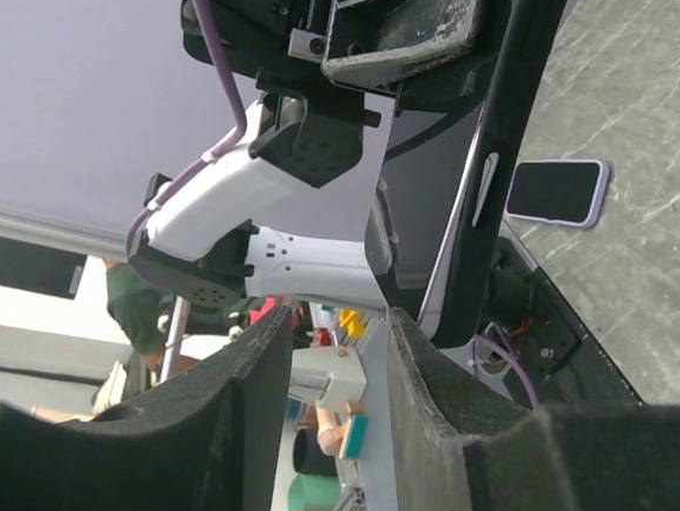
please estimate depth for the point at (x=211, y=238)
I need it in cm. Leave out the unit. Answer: 45
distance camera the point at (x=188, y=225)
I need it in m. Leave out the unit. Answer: 0.44
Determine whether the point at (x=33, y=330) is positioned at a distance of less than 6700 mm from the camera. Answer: Yes
